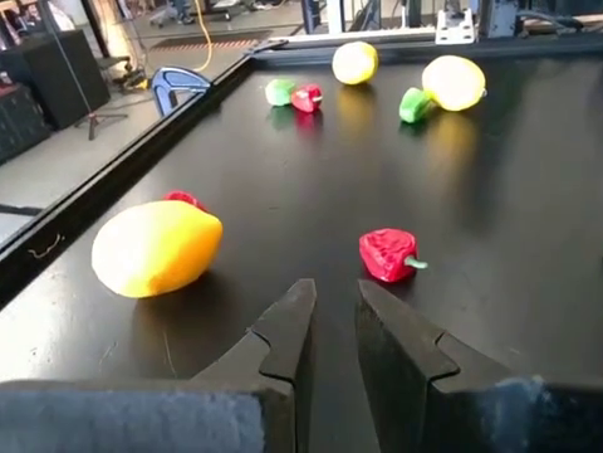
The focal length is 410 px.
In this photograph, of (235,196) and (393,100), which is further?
(393,100)

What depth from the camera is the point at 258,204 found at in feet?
1.107

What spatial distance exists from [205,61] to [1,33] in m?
1.539

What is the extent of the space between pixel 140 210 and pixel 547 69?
0.479 meters

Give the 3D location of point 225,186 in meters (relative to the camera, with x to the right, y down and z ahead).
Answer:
(-0.068, -0.036, 0.368)

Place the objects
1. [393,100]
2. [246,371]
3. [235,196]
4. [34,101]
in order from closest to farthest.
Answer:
[246,371] < [235,196] < [393,100] < [34,101]

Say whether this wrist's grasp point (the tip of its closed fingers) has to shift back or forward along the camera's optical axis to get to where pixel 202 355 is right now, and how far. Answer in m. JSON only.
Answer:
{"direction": "forward", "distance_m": 0.116}

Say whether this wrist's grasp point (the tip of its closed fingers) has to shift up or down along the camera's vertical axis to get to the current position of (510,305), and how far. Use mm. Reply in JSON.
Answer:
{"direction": "down", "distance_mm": 23}

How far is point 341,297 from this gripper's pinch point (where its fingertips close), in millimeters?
138

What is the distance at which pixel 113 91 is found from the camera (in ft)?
11.779

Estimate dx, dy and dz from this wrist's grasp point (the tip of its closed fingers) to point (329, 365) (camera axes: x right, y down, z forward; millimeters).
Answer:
(4, 51, 99)

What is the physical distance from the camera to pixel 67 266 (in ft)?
1.014

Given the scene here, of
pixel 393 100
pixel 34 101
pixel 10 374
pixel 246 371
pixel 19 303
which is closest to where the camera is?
pixel 246 371

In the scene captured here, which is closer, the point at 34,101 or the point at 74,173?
the point at 74,173

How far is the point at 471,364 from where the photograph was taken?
0.063 meters

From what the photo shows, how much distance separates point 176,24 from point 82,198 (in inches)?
207.32

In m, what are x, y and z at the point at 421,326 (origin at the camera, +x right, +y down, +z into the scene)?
(0.023, 0.019, 0.077)

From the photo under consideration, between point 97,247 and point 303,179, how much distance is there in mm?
177

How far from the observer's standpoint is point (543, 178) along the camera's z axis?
30.9 centimetres

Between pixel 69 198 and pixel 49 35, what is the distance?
3307 mm

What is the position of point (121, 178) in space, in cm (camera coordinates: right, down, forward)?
(-17.9, -4.8, 40.3)

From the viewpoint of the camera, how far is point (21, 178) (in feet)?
8.050

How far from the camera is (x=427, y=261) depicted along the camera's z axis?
0.257m

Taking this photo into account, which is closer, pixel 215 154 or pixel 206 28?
pixel 215 154

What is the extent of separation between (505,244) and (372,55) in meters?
0.336

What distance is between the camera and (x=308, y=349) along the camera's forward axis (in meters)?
0.072

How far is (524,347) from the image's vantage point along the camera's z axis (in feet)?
0.657
